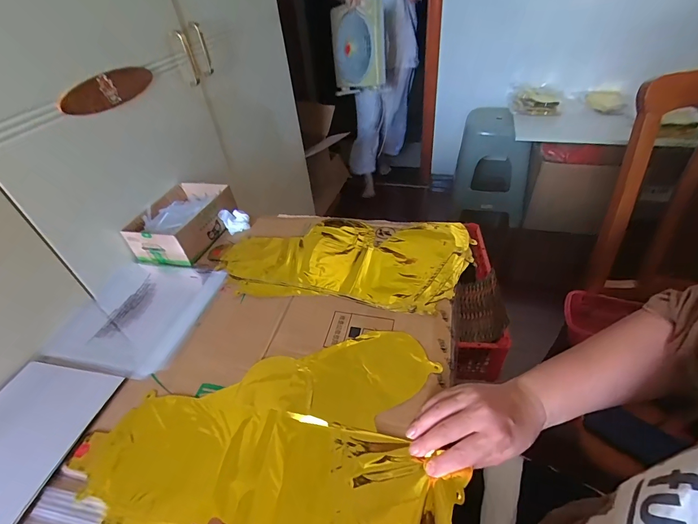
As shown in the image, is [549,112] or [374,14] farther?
[549,112]

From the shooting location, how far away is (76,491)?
1.224ft

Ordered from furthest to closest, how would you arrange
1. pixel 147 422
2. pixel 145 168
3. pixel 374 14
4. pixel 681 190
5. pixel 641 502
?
pixel 374 14 → pixel 681 190 → pixel 145 168 → pixel 147 422 → pixel 641 502

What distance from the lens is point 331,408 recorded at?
412 millimetres

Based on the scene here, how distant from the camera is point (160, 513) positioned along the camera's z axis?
350mm

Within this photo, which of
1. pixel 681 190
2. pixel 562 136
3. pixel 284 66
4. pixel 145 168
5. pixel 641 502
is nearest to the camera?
pixel 641 502

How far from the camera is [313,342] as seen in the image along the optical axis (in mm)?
489

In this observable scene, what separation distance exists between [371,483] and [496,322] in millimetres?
554

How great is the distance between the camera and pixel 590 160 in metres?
1.851

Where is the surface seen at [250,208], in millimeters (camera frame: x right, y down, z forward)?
(-397, -215, 1408)

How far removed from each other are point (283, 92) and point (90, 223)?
32.74 inches

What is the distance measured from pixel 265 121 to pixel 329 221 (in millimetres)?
724

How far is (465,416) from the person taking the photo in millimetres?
349

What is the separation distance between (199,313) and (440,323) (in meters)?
0.372

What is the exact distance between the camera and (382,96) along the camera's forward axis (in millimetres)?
1930

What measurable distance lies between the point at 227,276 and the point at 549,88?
2394mm

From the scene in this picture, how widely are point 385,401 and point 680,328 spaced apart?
1.001ft

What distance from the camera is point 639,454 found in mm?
660

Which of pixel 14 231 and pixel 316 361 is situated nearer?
pixel 316 361

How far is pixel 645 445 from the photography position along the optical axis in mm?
655

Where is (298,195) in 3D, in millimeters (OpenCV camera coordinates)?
(-218, -289, 1510)

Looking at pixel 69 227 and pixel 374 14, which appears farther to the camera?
pixel 374 14

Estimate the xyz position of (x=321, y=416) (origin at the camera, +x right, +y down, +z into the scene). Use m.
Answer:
(-0.032, 0.180, 0.405)
